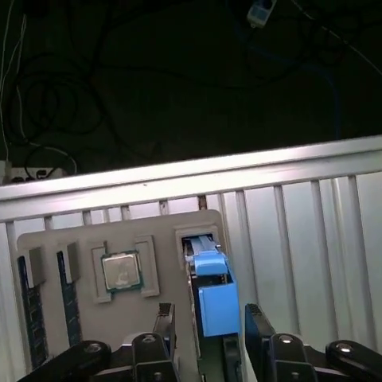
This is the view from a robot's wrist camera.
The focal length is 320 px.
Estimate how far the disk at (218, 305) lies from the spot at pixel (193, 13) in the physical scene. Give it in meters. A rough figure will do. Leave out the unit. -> 1.23
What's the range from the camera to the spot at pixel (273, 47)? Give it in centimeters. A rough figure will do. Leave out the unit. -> 117
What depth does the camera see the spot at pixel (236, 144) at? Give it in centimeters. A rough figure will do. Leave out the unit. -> 117
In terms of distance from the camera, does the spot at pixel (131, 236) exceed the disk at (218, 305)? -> Yes
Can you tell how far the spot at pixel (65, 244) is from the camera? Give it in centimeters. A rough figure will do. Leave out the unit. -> 29
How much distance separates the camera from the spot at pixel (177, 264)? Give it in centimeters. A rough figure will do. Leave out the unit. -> 32
